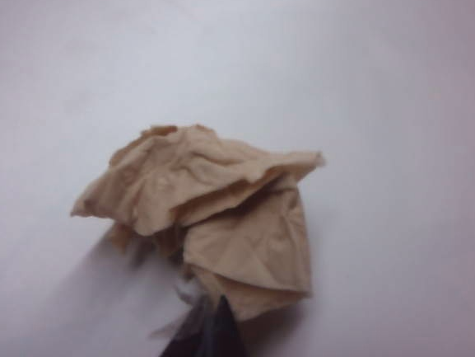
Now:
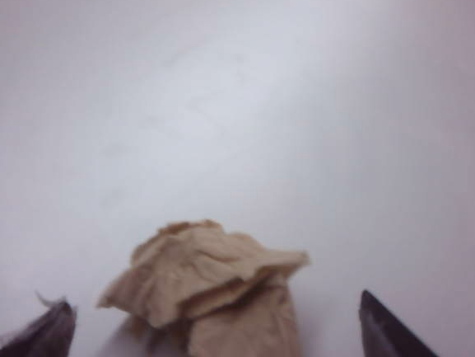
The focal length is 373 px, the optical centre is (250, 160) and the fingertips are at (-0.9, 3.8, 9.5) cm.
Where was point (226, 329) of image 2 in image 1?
[227, 235]
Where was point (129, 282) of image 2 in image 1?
[112, 185]
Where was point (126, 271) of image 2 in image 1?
[107, 173]
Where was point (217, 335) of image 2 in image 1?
[218, 242]
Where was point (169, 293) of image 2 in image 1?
[160, 199]
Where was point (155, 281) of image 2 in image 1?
[142, 185]
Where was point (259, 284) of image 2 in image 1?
[265, 188]
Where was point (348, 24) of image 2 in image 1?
out of view
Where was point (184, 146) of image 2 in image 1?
[160, 44]
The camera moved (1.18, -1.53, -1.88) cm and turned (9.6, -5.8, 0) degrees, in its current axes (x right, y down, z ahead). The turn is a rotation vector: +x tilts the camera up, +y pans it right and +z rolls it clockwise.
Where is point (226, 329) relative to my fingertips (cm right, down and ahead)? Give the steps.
Match in image 1: (227, 235)
Lens distortion: small
With the camera's turn undone = (227, 235) rotated by (-9.6, 5.8, 0) degrees = (265, 303)
Parallax in x = 265 - 226 = 39 px
Pixels from centre = 265 - 250 = 15 px
Depth = (focal length · move right - pixels from centre · move ahead) / parallax = (373 · 1.18 - 15 · (-1.88)) / 39 = (440.14 - (-28.2)) / 39 = 468.34 / 39 = 12.0 cm
Right of the camera = (x - centre x) · depth / focal length = (226 - 250) · 12.0 / 373 = -0.8 cm
Down from the camera = (y - centre y) · depth / focal length = (329 - 160) · 12.0 / 373 = 5.4 cm
Offset = (right, down, depth) - fingertips = (-0.8, 5.4, 12.0) - (-0.9, 3.8, 9.5) = (0.1, 1.6, 2.5) cm
Between the fingers? no
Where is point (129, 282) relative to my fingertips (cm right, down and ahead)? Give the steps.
Match in image 1: (112, 185)
Lens distortion: small
With the camera's turn undone = (112, 185) rotated by (-9.6, 5.8, 0) degrees = (151, 247)
Parallax in y = 247 - 282 = -35 px
Pixels from centre = 247 - 160 = 87 px
Depth = (focal length · move down - pixels from centre · move ahead) / parallax = (373 · (-1.53) - 87 · (-1.88)) / (-35) = (-570.69 - (-163.56)) / (-35) = -407.13 / (-35) = 11.6 cm
Right of the camera = (x - centre x) · depth / focal length = (129 - 250) · 11.6 / 373 = -3.8 cm
Down from the camera = (y - centre y) · depth / focal length = (282 - 160) · 11.6 / 373 = 3.8 cm
Offset = (right, down, depth) - fingertips = (-3.8, 3.8, 11.6) - (-0.9, 3.8, 9.5) = (-2.9, 0.0, 2.1) cm
Between the fingers? no
